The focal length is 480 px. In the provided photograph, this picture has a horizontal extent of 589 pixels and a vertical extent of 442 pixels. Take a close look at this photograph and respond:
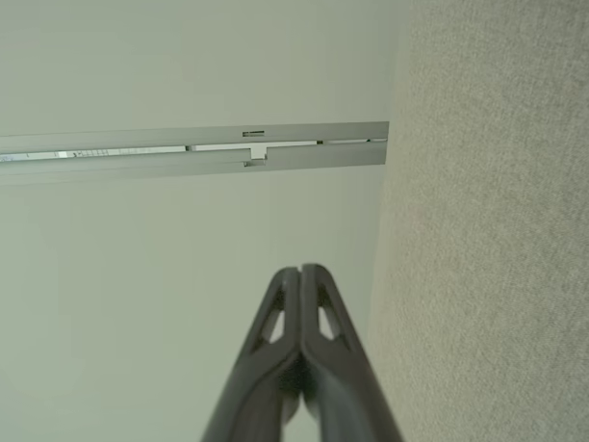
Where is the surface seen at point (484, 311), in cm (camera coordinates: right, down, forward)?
(10.1, 4.8, 25.3)

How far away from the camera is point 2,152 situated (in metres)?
0.667

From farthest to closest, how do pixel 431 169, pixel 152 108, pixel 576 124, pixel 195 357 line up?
pixel 195 357
pixel 152 108
pixel 431 169
pixel 576 124

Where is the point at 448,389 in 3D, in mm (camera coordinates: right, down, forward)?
(99, 108, 303)

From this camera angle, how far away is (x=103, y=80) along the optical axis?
2.113 ft

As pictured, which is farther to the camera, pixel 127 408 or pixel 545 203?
pixel 127 408

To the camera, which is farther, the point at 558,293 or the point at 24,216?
the point at 24,216

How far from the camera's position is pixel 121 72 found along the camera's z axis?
64.5 cm

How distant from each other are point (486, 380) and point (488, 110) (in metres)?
0.142

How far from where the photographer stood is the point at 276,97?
0.703 meters

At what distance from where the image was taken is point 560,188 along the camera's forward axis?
0.190 m

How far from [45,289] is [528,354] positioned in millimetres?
785

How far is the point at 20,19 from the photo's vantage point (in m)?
0.598

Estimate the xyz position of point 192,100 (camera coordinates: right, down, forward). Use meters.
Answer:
(-0.145, -0.171, 0.683)

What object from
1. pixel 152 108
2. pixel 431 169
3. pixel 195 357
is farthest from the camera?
pixel 195 357

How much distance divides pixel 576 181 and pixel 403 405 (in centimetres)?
27.8

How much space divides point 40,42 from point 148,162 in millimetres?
203

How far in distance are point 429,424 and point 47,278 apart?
680 millimetres

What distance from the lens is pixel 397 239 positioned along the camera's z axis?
0.405m

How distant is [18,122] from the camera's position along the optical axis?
2.127 feet

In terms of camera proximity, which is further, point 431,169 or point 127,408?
point 127,408

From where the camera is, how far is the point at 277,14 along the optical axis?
0.655 metres

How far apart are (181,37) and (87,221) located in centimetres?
32.0
